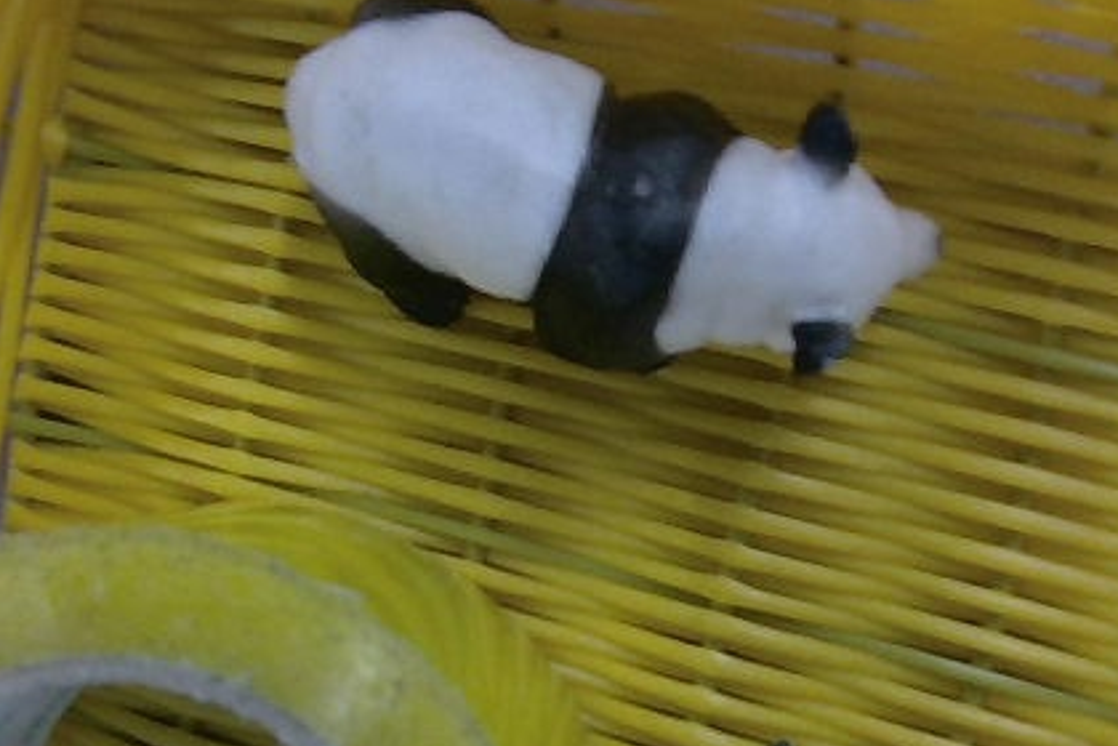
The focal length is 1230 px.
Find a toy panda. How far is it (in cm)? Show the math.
Pixel: (472, 158)
Edges: (286, 110), (887, 291)
Size in the image = sqrt((887 - 286)^2 + (291 - 110)^2) = 628 px
Real size ≈ 7.9 cm
Depth = focal length * real size / size in the image = 1230 * 7.9 / 628 = 15.5 cm
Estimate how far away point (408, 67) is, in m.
0.146
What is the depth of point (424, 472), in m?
0.193
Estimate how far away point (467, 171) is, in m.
0.143
